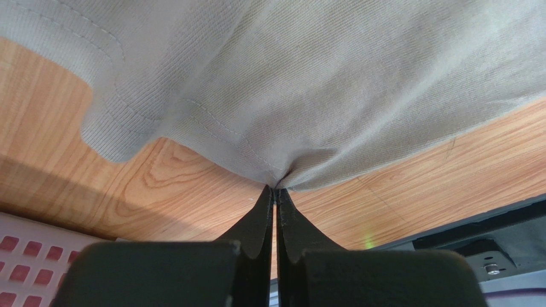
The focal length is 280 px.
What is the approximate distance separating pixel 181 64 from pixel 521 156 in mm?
160

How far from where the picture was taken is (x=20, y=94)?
100 millimetres

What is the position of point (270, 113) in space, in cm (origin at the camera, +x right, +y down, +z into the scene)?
(-0.3, -1.7, 10.8)

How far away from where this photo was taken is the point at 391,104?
10.5 centimetres

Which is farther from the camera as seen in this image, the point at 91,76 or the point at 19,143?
the point at 19,143

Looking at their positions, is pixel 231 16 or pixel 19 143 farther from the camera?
pixel 19 143

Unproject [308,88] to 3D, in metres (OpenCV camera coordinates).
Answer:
(0.011, -0.025, 0.100)

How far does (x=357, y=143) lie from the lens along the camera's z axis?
12.2 centimetres

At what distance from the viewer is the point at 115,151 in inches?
4.25

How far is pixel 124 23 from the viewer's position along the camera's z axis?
81mm

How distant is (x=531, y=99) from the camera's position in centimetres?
10.5

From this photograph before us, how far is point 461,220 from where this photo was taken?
0.633 feet

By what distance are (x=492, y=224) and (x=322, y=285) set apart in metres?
0.225

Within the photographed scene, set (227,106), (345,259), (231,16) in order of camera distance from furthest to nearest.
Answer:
(227,106) > (231,16) > (345,259)

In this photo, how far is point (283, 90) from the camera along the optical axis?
0.101 metres

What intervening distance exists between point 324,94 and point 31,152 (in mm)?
132

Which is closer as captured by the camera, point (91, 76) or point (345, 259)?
point (345, 259)

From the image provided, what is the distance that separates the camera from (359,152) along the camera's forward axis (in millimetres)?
127

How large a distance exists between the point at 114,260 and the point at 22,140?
127 millimetres

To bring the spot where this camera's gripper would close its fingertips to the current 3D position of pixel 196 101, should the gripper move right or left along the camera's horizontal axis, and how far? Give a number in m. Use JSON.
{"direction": "left", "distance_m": 0.029}

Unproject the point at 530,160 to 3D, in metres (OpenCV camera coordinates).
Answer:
(0.127, 0.002, 0.137)

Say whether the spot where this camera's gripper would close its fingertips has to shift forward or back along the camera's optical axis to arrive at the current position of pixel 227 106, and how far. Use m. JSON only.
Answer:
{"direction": "back", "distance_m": 0.044}

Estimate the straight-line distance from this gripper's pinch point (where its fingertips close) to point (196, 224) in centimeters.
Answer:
6.8

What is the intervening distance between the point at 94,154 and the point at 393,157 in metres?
0.138

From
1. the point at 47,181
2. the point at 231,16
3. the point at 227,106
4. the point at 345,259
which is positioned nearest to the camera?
the point at 345,259

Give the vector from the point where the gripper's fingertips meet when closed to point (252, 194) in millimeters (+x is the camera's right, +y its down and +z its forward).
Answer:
(-13, 2, 6)

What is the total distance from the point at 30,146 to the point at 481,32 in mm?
179
